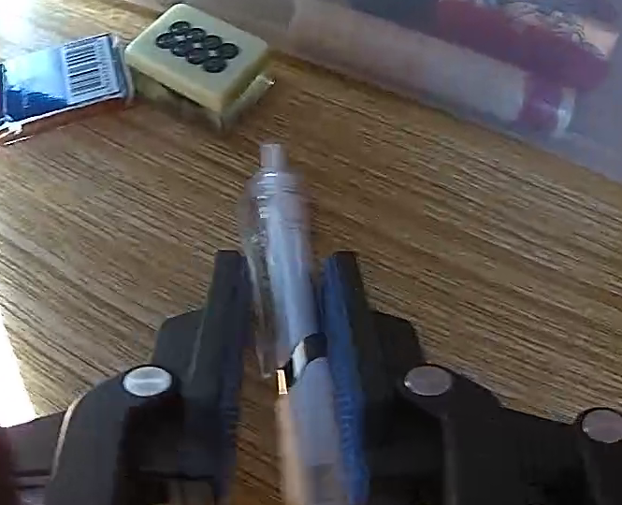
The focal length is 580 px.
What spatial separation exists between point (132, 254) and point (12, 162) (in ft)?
0.154

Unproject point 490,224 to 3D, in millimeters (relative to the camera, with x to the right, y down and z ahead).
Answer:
(46, -6, 145)

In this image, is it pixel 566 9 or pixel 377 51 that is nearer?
pixel 566 9

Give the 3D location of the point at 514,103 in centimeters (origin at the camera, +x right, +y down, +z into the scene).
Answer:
(5.5, -3.8, 14.4)

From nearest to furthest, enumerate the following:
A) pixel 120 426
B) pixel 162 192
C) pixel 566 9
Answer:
1. pixel 120 426
2. pixel 566 9
3. pixel 162 192

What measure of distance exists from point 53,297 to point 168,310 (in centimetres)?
2.9

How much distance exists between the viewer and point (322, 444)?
10.1cm

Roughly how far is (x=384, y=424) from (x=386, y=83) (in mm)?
106

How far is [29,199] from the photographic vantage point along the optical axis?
5.50 inches

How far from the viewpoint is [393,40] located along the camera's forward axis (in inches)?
5.59

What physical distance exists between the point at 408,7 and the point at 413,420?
0.097m

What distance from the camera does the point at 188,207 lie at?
0.467ft

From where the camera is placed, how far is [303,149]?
15.2cm

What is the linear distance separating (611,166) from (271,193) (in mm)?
96

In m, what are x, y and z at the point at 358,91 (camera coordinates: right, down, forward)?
(0.014, -0.046, 0.162)

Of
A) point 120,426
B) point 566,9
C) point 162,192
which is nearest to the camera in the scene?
point 120,426

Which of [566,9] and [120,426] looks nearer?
[120,426]

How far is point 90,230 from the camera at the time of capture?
5.41 inches

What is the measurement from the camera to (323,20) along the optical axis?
14.5cm

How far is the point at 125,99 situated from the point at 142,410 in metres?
0.103

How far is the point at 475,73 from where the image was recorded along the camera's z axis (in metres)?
0.140

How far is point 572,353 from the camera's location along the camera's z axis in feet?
0.429

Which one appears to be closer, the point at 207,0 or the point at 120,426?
the point at 120,426
